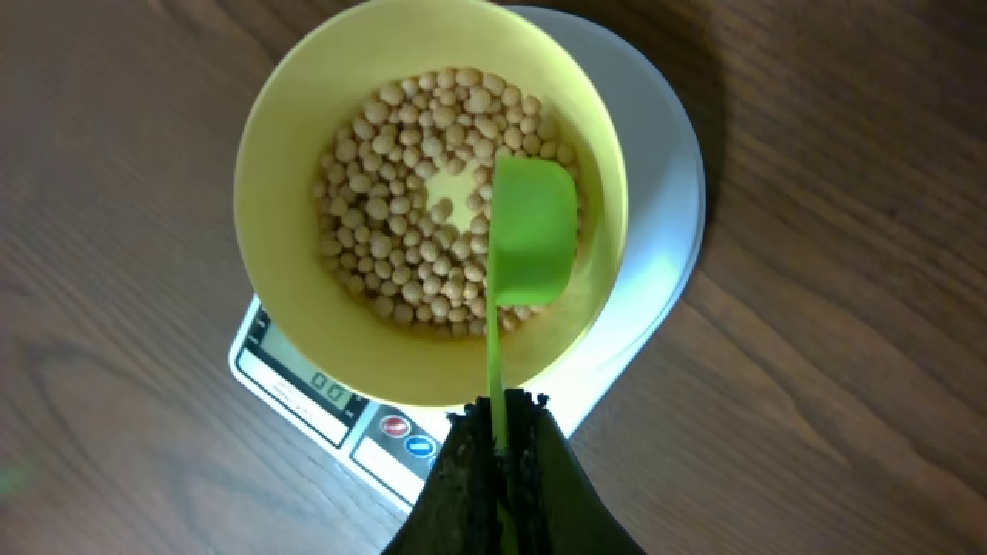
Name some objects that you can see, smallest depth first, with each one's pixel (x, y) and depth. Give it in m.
- yellow bowl: [324, 80]; 0.165 m
- chickpea: [565, 154]; 0.167 m
- chickpea: [511, 96]; 0.169 m
- chickpea: [532, 145]; 0.171 m
- chickpea: [512, 137]; 0.171 m
- chickpea: [377, 111]; 0.177 m
- chickpea: [429, 250]; 0.181 m
- chickpea: [377, 208]; 0.181 m
- chickpea: [398, 225]; 0.182 m
- chickpea: [380, 245]; 0.182 m
- chickpea: [401, 275]; 0.182 m
- chickpea: [403, 315]; 0.184 m
- chickpea: [384, 306]; 0.185 m
- white kitchen scale: [394, 449]; 0.231 m

